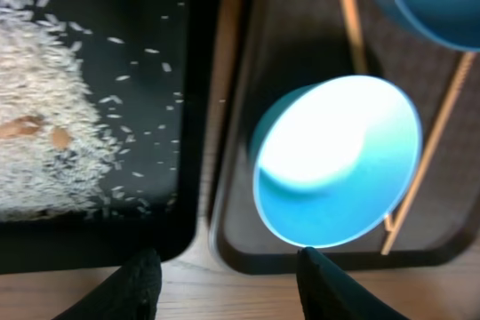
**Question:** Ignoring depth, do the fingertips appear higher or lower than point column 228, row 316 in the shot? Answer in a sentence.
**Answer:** In the shot, the fingertips appear higher than point column 228, row 316.

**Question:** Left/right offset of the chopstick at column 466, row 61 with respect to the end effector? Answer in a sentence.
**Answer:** The side offset from the fingertips to the chopstick at column 466, row 61 works out to 19.9 cm right.

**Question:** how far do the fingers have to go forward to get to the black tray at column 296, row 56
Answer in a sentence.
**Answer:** Only counting the approach direction, the black tray at column 296, row 56 is forward of the fingertip plane by 14.2 cm.

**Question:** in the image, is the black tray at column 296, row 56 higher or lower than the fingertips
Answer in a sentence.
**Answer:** In the image, the black tray at column 296, row 56 appears higher than the fingertips.

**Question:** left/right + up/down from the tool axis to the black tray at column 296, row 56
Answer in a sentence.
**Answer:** Lining the jaws up with the black tray at column 296, row 56 requires a translation of 5.0 cm right and 4.9 cm up.

